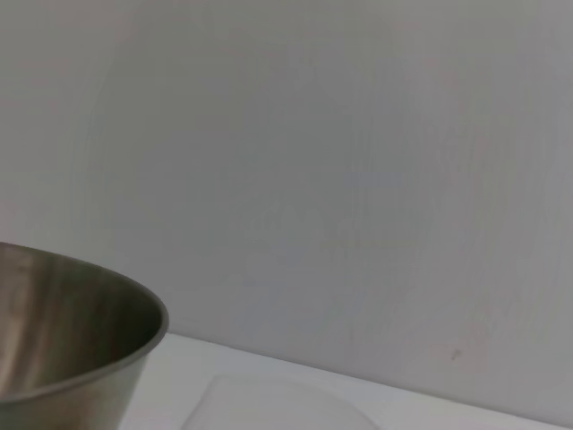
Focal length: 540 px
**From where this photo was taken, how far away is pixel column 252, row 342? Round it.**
~19 inches.

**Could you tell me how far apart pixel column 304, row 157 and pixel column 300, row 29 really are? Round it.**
~4 inches.

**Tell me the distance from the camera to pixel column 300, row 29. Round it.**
~17 inches.

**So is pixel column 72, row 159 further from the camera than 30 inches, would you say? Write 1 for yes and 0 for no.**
0

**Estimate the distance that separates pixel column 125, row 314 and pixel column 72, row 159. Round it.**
~10 inches.

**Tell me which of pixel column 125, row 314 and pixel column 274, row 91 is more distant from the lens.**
Pixel column 274, row 91.

